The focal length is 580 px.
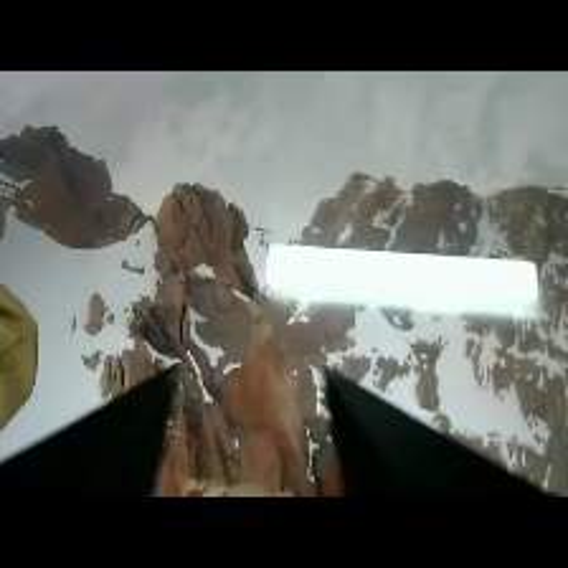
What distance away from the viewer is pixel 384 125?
0.485 meters

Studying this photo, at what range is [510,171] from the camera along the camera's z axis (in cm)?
47.0

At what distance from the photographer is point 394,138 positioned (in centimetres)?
48.1

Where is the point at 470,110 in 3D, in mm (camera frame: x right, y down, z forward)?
(187, -169, 485)

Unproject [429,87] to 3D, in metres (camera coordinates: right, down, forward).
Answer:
(0.157, -0.193, 0.497)

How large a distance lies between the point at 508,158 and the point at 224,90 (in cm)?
24.2

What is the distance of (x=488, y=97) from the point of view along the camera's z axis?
49.0cm

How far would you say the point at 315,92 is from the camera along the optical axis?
1.617 feet

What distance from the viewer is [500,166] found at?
47.4 centimetres

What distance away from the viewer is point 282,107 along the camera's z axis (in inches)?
19.27

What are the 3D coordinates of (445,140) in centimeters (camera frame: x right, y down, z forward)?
(16.3, -14.2, 47.8)

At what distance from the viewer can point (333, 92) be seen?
493 millimetres

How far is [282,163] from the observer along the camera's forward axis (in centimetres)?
47.5
